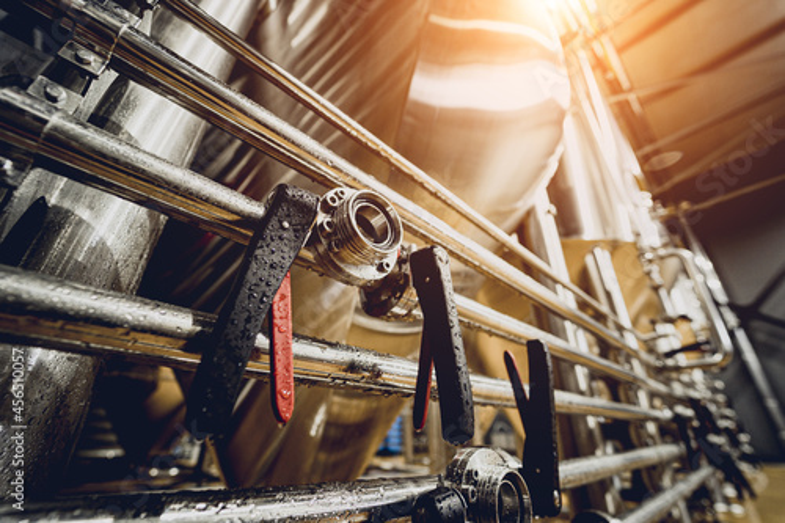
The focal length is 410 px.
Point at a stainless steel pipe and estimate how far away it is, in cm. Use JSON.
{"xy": [614, 464], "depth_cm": 92.3}
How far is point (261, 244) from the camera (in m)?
0.395
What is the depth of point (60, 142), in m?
0.397
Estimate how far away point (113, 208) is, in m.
0.518
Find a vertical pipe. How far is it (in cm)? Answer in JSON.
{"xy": [567, 371], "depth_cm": 131.8}
